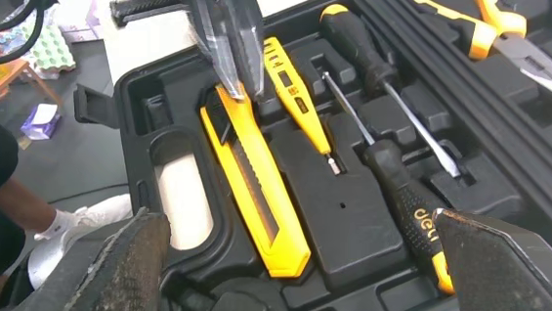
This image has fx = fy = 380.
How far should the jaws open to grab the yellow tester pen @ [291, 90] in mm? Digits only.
15
